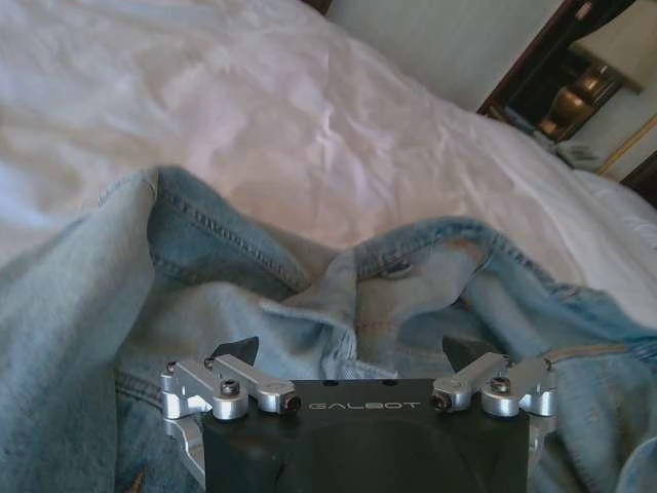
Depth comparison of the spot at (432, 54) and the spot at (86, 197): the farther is the spot at (432, 54).
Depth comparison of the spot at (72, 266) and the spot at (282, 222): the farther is the spot at (282, 222).
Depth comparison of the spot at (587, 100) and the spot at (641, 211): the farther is the spot at (587, 100).
